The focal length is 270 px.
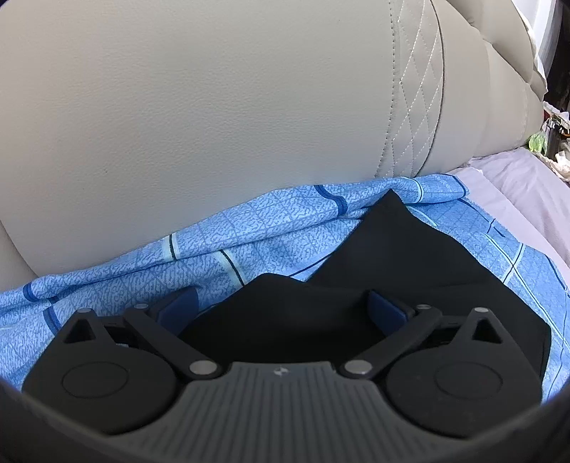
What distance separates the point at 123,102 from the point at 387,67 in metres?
0.178

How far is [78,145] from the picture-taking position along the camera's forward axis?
0.101m

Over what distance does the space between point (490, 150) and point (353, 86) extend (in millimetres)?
421

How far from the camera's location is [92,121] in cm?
10.0

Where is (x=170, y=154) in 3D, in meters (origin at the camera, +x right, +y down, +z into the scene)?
(-0.062, -0.042, 0.131)

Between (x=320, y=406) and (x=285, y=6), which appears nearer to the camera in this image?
(x=320, y=406)

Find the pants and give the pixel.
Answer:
[392,256]

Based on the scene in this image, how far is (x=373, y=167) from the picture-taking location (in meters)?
0.204

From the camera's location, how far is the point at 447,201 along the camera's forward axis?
0.247 meters

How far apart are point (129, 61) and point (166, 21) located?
0.089 ft

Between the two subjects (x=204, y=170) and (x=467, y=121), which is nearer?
(x=204, y=170)

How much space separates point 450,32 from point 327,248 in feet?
0.845

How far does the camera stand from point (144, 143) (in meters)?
0.121

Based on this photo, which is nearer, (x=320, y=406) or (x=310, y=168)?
(x=320, y=406)

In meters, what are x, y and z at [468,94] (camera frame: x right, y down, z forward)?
(0.217, -0.163, 0.228)

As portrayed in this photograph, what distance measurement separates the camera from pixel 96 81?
0.296 ft

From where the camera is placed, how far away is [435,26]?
0.162 m

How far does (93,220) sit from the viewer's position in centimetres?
12.6
